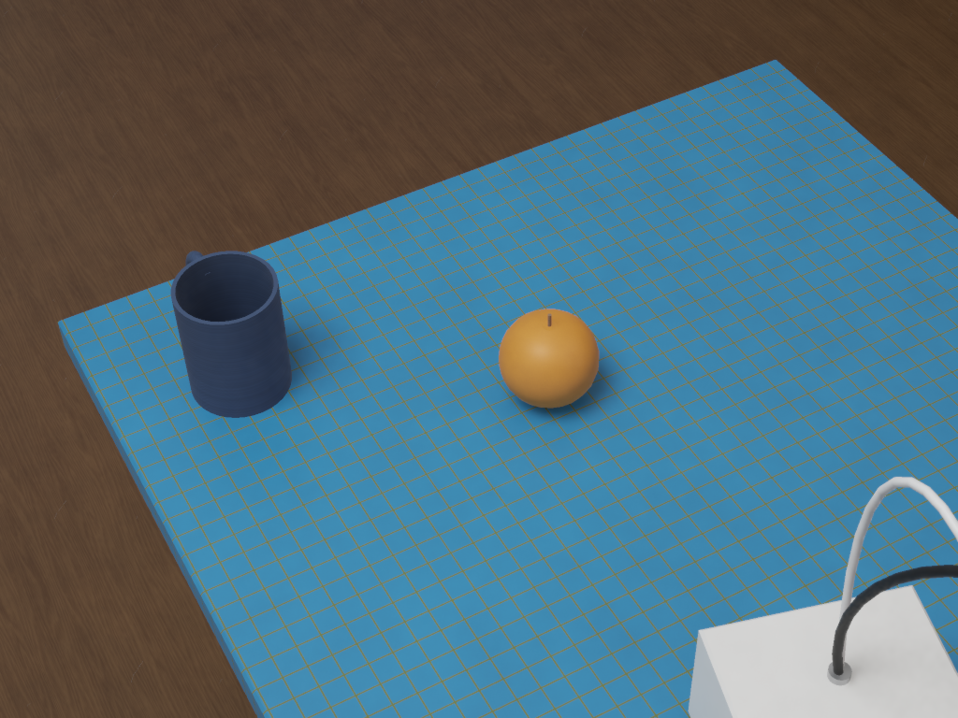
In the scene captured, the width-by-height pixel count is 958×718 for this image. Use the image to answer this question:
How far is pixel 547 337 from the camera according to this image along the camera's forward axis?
3.647ft

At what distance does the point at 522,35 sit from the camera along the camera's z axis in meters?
2.596

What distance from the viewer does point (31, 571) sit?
6.217 ft

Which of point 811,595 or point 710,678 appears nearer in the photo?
point 710,678

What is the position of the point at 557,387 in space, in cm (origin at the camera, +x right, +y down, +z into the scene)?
(5.2, 1.9, 111.3)

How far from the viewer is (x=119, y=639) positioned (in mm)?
1829

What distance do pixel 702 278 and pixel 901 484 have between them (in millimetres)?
487

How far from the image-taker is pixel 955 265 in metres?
1.242

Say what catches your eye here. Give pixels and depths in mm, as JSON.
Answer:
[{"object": "mug", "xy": [235, 350], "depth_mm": 1104}]

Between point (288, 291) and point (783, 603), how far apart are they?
439mm

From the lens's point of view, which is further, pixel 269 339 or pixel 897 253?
pixel 897 253

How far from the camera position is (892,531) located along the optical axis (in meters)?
1.071

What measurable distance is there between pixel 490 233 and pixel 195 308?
249mm

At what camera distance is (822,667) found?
2.949 feet

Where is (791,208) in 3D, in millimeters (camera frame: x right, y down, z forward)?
(242, -117, 1290)

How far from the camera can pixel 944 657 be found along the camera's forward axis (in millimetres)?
902

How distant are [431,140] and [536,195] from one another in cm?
113.5

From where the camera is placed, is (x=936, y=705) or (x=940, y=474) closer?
(x=936, y=705)
